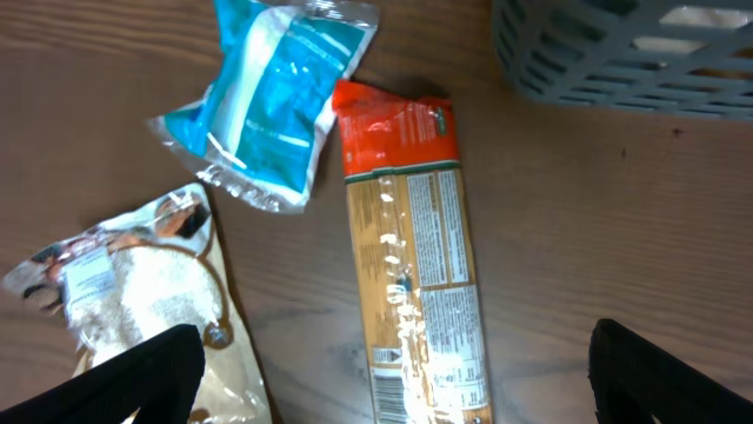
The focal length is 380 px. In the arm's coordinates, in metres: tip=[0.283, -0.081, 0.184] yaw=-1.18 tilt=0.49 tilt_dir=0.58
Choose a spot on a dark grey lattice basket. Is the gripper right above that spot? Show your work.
Dark grey lattice basket: pixel (579, 60)
Where the gripper would land: (402, 269)
Gap right in the image ~ 0.078 m
Gap up in the image ~ 0.102 m
Image right, in the arm's axes = (cos(yaw), sin(yaw)) = (cos(-1.18), sin(-1.18)) = (0.381, -0.925)
Image up, in the arm's axes = (-sin(yaw), cos(yaw)) = (0.925, 0.381)
Move = gap right * image right + gap up * image up = 0.078 * (0.381, -0.925) + 0.102 * (0.925, 0.381) = (0.124, -0.033) m
Goal = tip + move = (0.283, -0.081) + (0.124, -0.033) = (0.407, -0.114) m
Length of the move = sqrt(0.124**2 + (-0.033)**2) = 0.128 m
Lined up (within 0.02 m)? 0.128 >= 0.02, so no
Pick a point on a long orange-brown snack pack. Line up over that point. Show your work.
Long orange-brown snack pack: pixel (401, 159)
Where the gripper would land: (402, 269)
Gap right in the image ~ -0.001 m
Gap up in the image ~ 0.074 m
Image right, in the arm's axes = (cos(yaw), sin(yaw)) = (cos(-1.18), sin(-1.18)) = (0.381, -0.925)
Image up, in the arm's axes = (-sin(yaw), cos(yaw)) = (0.925, 0.381)
Move = gap right * image right + gap up * image up = -0.001 * (0.381, -0.925) + 0.074 * (0.925, 0.381) = (0.068, 0.029) m
Goal = tip + move = (0.283, -0.081) + (0.068, 0.029) = (0.351, -0.052) m
Length of the move = sqrt(0.068**2 + 0.029**2) = 0.074 m
Lined up before the move (within 0.02 m)? 0.074 >= 0.02, so no
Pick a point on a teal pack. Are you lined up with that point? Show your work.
Teal pack: pixel (254, 130)
Where the gripper would land: (402, 269)
Gap right in the image ~ -0.097 m
Gap up in the image ~ 0.092 m
Image right, in the arm's axes = (cos(yaw), sin(yaw)) = (cos(-1.18), sin(-1.18)) = (0.381, -0.925)
Image up, in the arm's axes = (-sin(yaw), cos(yaw)) = (0.925, 0.381)
Move = gap right * image right + gap up * image up = -0.097 * (0.381, -0.925) + 0.092 * (0.925, 0.381) = (0.048, 0.125) m
Goal = tip + move = (0.283, -0.081) + (0.048, 0.125) = (0.331, 0.044) m
Length of the move = sqrt(0.048**2 + 0.125**2) = 0.134 m
Lined up (within 0.02 m)? 0.134 >= 0.02, so no
